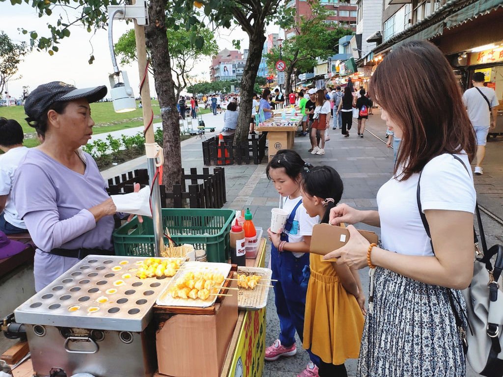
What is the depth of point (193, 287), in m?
1.523
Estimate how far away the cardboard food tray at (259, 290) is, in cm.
197.1
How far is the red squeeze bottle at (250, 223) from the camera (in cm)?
252.0
